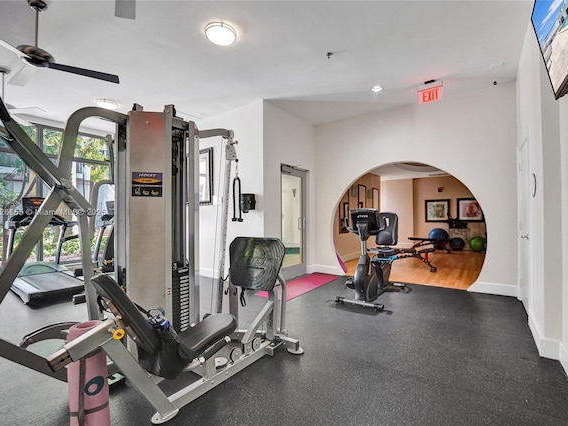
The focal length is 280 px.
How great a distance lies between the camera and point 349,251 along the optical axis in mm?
7505

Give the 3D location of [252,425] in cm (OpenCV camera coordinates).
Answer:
(-18, 122, 165)

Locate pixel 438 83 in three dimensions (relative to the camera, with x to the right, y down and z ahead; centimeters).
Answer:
(217, -181, 388)

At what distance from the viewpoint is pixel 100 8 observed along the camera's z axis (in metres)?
2.57

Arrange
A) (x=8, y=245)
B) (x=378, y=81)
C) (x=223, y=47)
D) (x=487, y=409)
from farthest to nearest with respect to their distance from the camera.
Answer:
(x=8, y=245) → (x=378, y=81) → (x=223, y=47) → (x=487, y=409)

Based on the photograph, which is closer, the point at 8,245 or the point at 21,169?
the point at 8,245

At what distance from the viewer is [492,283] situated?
3993 millimetres

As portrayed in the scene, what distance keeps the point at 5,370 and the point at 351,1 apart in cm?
415

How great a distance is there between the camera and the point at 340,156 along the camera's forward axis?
550cm

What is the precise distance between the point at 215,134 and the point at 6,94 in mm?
4234

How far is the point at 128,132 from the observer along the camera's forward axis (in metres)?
2.18

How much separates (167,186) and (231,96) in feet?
9.51

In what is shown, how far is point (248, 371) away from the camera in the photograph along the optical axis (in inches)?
87.4

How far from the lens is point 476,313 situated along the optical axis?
327 centimetres

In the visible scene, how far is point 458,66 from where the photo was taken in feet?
11.4

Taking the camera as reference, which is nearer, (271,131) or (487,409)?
(487,409)

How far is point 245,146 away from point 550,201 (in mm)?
4053

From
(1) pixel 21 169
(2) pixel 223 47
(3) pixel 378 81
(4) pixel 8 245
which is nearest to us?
(2) pixel 223 47

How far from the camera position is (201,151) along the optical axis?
5.70m

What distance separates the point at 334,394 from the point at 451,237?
860 cm

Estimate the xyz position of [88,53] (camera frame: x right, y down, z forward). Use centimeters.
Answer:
(-219, -180, 333)

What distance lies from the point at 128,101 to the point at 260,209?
2.86 meters

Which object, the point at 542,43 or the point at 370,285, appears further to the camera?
the point at 370,285
